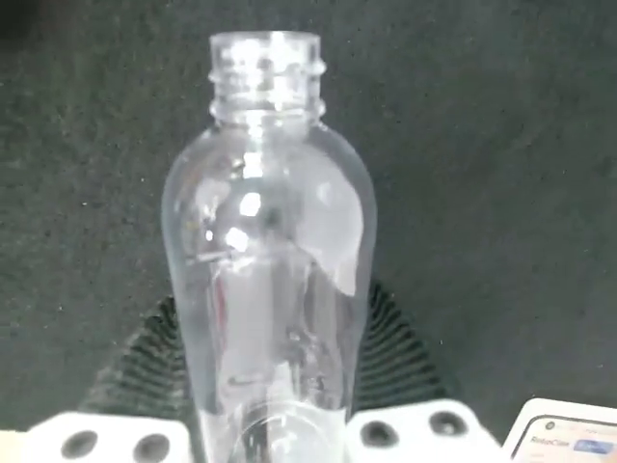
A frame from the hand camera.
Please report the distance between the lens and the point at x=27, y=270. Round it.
That's 18 centimetres.
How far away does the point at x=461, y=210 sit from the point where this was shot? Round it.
That's 19 centimetres.
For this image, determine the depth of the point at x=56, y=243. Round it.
Looks like 18 centimetres.
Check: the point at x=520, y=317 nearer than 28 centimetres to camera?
yes
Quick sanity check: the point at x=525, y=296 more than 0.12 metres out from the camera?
yes
